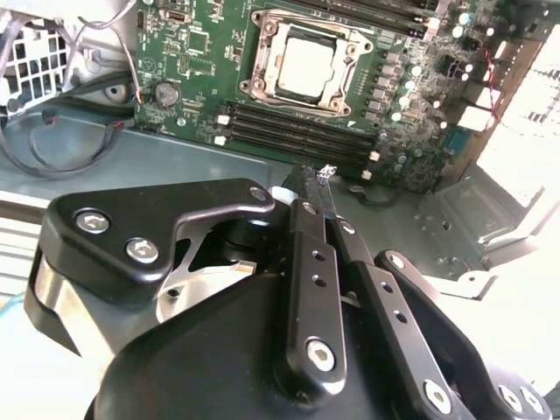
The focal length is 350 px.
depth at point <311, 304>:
75mm
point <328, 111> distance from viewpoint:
311mm
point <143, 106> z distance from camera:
319mm
